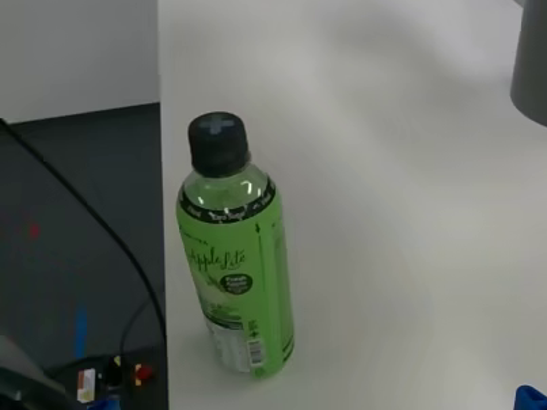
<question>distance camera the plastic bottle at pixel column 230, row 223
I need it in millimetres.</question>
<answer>290 mm</answer>
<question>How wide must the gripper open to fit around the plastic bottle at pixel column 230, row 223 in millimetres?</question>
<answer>59 mm</answer>
